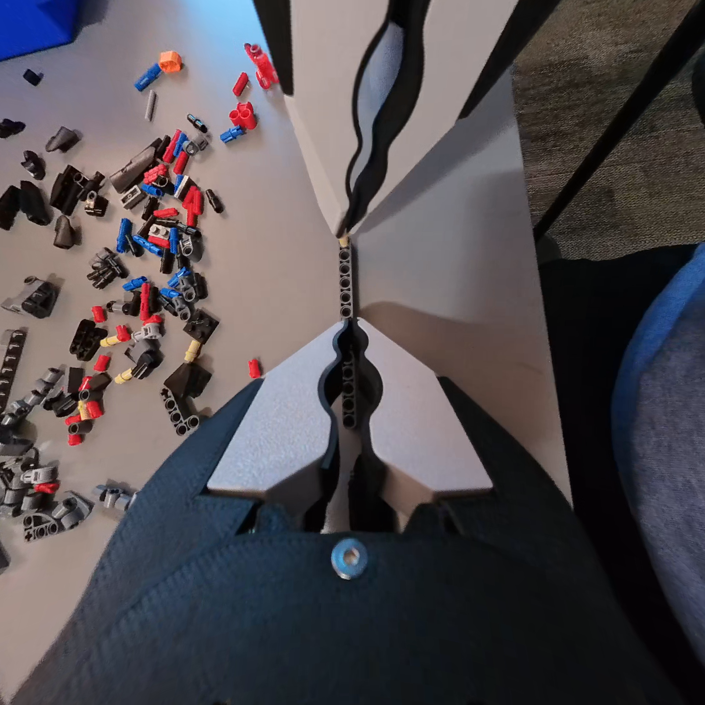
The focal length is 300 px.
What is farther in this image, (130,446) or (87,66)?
(87,66)

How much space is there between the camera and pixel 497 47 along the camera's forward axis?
0.088 metres

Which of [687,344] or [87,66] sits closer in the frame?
[687,344]

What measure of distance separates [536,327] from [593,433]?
0.391 ft

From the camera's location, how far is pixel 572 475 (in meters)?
0.200

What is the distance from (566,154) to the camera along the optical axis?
0.919 metres

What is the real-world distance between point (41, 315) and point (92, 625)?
23.4 cm

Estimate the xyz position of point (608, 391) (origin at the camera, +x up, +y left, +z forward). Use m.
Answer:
(-0.028, -0.183, 0.212)

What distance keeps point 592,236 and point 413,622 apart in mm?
1144

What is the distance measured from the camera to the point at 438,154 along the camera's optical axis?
169mm

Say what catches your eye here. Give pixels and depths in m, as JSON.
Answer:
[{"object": "tabletop", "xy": [267, 228], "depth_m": 0.181}]

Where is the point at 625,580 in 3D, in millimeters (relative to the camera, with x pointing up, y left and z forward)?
(-139, -166, 180)

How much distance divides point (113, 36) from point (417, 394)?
0.371 m

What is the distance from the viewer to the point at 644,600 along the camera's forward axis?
17.4cm

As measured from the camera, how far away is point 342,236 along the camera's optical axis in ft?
0.503

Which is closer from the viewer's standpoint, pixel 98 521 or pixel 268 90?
pixel 98 521

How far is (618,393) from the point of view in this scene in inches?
7.68

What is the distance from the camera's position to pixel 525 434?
0.449ft
